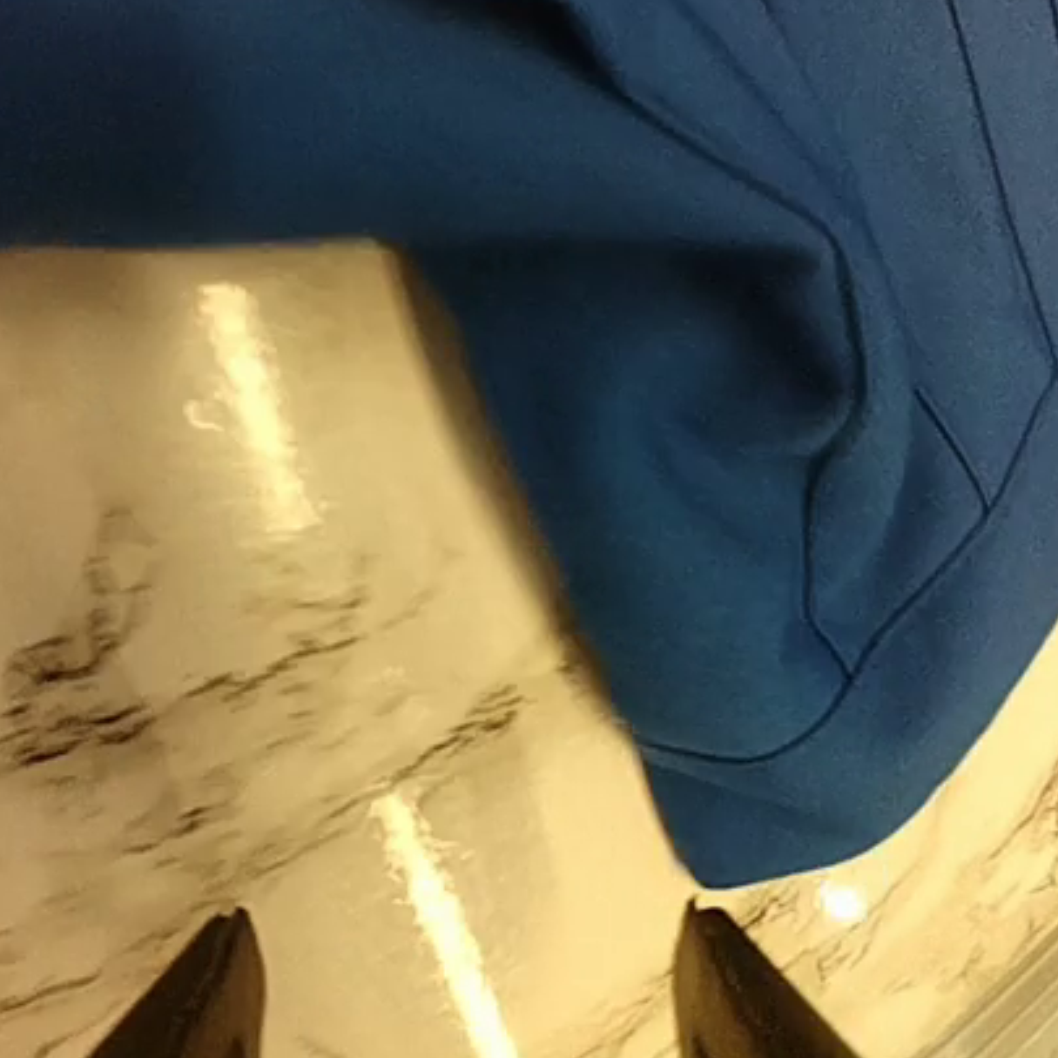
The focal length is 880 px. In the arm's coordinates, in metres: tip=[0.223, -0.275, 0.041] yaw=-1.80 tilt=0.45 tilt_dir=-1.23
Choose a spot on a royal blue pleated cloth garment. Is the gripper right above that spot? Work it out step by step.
Royal blue pleated cloth garment: pixel (894, 142)
Spot straight below the gripper: (390, 836)
Offset right in the picture ~ 0.085 m
Offset up in the picture ~ 0.102 m
Picture right, in the arm's axes = (cos(yaw), sin(yaw)) = (cos(-1.80), sin(-1.80)) = (-0.227, -0.974)
Picture up, in the arm's axes = (-sin(yaw), cos(yaw)) = (0.974, -0.227)
Move = offset right * picture right + offset up * picture up = 0.085 * (-0.227, -0.974) + 0.102 * (0.974, -0.227) = (0.080, -0.106) m
Goal = tip + move = (0.223, -0.275) + (0.080, -0.106) = (0.303, -0.381) m
Length of the move = sqrt(0.080**2 + (-0.106)**2) = 0.133 m
Lined up (within 0.02 m)? 0.133 >= 0.02, so no
